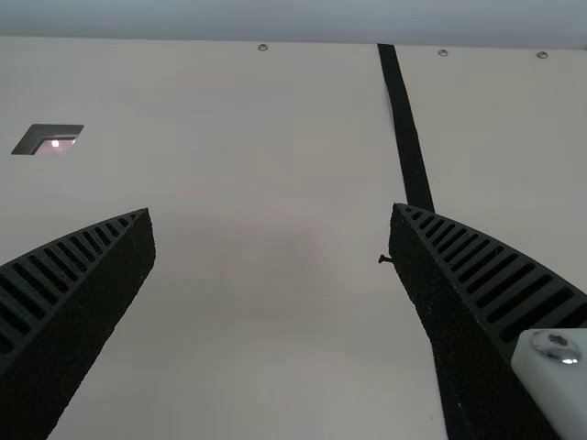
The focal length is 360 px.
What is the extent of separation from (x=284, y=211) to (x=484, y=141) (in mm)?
238

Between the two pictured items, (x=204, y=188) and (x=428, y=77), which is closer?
(x=204, y=188)

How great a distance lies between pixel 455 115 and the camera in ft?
1.373

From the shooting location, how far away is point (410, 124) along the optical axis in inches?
16.05

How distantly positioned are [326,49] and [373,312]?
0.385m

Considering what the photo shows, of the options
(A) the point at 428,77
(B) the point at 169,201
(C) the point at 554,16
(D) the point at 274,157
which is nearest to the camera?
(B) the point at 169,201

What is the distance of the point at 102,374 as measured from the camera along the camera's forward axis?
250mm

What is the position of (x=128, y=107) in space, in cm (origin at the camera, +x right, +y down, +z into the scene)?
(-19.8, -13.4, 42.8)

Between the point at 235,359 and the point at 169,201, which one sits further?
the point at 169,201

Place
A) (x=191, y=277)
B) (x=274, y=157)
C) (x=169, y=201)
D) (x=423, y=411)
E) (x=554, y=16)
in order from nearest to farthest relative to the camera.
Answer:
1. (x=423, y=411)
2. (x=191, y=277)
3. (x=169, y=201)
4. (x=274, y=157)
5. (x=554, y=16)

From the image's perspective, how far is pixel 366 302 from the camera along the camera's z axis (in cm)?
28.3

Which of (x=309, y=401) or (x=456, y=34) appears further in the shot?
(x=456, y=34)

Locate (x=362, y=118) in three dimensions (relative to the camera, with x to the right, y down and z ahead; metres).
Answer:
(0.079, -0.116, 0.414)

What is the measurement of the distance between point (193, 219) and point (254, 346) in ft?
0.426

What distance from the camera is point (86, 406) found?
23.8 centimetres

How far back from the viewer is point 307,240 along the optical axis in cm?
31.7

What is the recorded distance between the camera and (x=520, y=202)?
0.343m

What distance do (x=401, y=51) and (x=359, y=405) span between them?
45.5 cm

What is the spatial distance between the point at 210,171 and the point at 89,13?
392 mm

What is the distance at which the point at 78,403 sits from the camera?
24.0 centimetres

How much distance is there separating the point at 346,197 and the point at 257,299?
5.14 inches

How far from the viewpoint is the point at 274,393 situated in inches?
9.58

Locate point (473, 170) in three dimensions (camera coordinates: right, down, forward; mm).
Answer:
(184, -50, 366)
